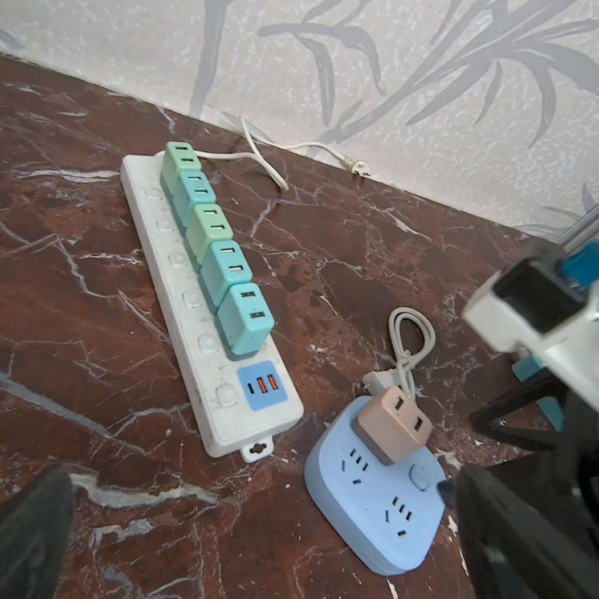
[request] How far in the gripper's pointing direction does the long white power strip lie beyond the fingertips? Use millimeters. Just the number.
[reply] 223
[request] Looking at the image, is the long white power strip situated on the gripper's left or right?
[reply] left
